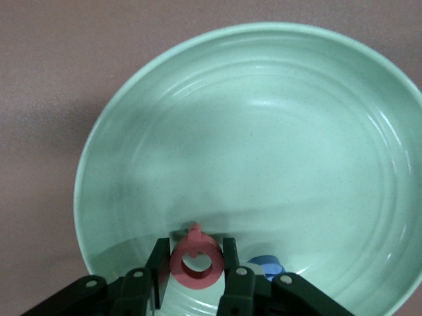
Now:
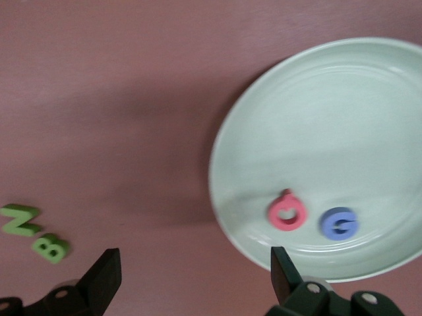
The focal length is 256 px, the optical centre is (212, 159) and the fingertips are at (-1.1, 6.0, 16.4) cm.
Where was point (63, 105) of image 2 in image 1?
out of view
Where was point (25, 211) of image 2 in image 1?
out of view
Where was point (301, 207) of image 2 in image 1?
[212, 253]
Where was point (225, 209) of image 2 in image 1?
[101, 259]
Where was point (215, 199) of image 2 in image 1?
[83, 247]
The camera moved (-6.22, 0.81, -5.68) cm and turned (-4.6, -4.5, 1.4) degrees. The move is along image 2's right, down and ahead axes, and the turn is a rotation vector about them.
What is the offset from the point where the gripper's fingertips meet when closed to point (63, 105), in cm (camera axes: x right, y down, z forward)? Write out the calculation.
In image 1: out of view, so can't triangulate
Depth by eye: about 21.4 cm
Right of the camera: about -12.6 cm
Down from the camera: about -4.6 cm
From the fingertips = (right, down, depth) - fingertips = (-12.6, -4.6, 21.4) - (-1.1, 6.0, 16.4) = (-11.5, -10.6, 5.0) cm
Would closing now pinch that exact spot? no
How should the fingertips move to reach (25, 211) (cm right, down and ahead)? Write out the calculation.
In image 1: out of view, so can't triangulate
Depth by eye: about 24.6 cm
Right of the camera: about -18.2 cm
Down from the camera: about 5.1 cm
From the fingertips = (right, down, depth) - fingertips = (-18.2, 5.1, 24.6) - (-1.1, 6.0, 16.4) = (-17.1, -0.9, 8.2) cm
Would closing now pinch that exact spot? no
